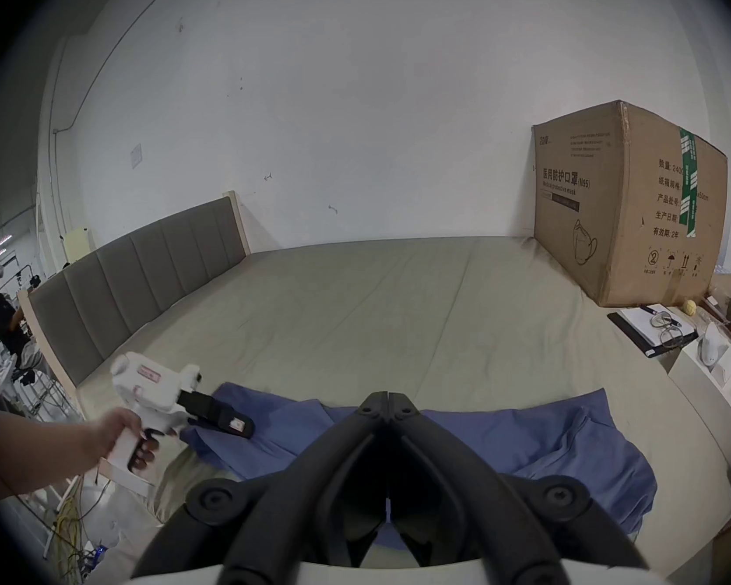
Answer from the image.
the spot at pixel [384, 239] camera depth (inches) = 45.4
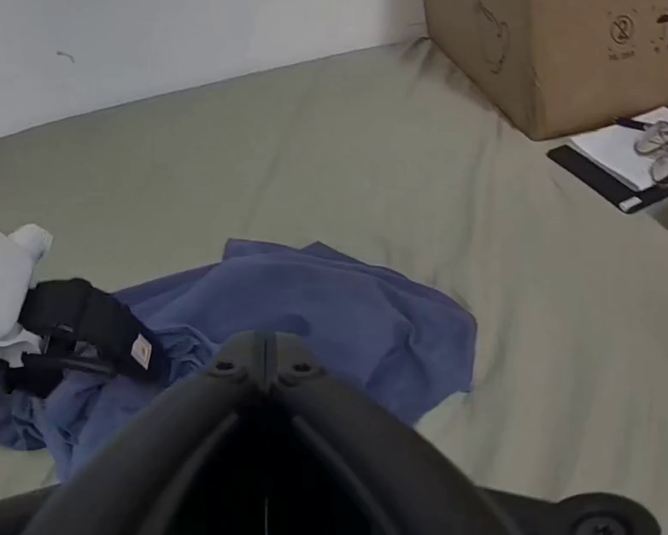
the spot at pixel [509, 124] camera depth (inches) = 27.1
